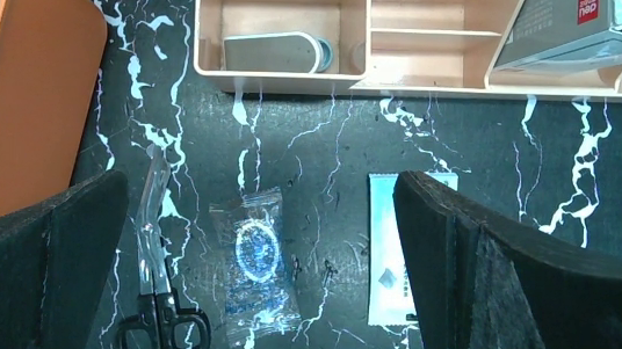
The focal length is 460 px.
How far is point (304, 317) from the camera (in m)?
0.30
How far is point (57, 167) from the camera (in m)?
0.27
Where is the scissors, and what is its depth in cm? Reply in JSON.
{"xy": [159, 317], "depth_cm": 29.9}
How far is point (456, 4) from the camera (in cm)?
29.6
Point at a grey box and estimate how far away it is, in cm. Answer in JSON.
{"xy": [590, 19], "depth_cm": 18.3}
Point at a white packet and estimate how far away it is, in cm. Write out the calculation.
Position in the image: (391, 297)
Opposite edges: (391, 174), (391, 325)
Size in pixels = 325 - 174 = 151 px
Actual size ≈ 10.1 cm
Distance from the camera = focal length * actual size / size in pixels = 460 * 10.1 / 151 = 30.8 cm
